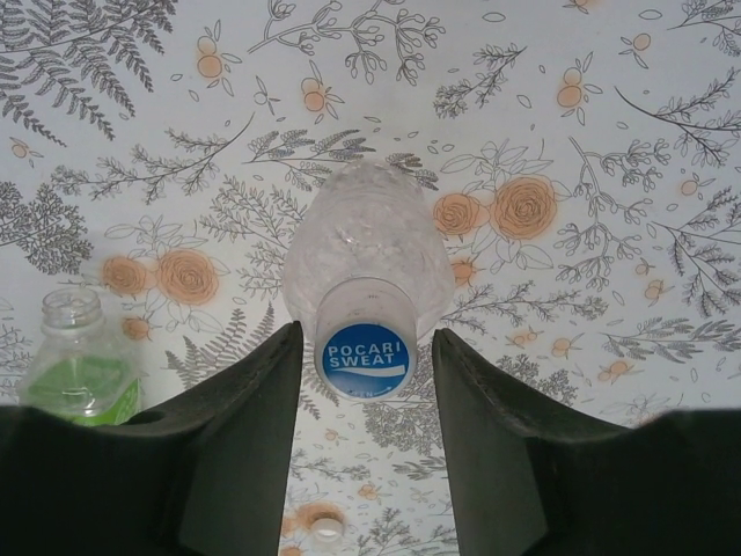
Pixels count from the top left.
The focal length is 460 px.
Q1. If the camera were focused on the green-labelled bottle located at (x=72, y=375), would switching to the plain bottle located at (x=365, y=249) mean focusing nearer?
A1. yes

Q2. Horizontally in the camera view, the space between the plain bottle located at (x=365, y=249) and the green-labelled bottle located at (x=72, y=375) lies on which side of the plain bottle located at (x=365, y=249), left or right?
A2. left

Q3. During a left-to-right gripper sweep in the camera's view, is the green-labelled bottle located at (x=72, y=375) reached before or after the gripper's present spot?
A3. before

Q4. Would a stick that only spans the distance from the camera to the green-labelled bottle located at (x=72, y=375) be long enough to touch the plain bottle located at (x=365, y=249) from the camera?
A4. yes

